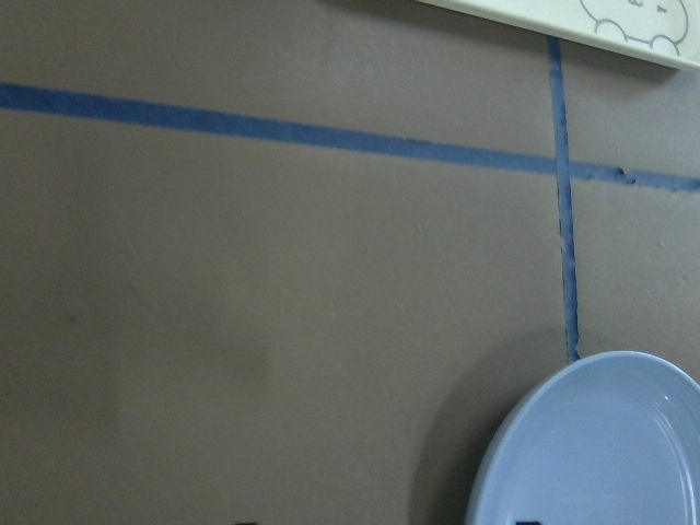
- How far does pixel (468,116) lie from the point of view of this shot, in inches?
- 10.8 inches
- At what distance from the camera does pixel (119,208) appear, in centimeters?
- 20.3 centimeters
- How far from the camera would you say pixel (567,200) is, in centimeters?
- 29.7 centimeters
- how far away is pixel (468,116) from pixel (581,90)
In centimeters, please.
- 8.8 centimeters
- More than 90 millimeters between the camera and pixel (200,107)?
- yes
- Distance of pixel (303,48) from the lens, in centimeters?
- 23.9 centimeters
